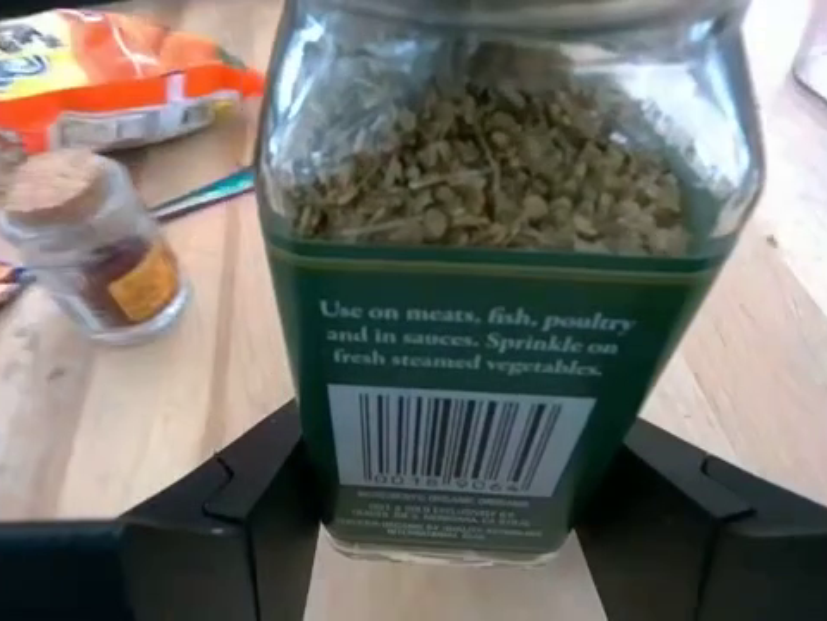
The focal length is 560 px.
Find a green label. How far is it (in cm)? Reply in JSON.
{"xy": [478, 356], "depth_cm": 5.9}
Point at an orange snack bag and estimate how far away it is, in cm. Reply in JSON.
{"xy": [61, 78], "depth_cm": 20.6}
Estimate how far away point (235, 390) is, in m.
0.174
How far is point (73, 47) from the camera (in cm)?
21.8
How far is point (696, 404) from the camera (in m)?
0.156
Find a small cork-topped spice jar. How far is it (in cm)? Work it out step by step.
Position in the image: (80, 225)
Edges: (31, 159), (161, 329)
Apparent size = √((161 - 31)² + (329 - 159)²) = 214 px
Real size ≈ 6.4 cm
Distance from the camera = focal length · real size / apparent size = 560 · 6.4 / 214 = 16.7 cm
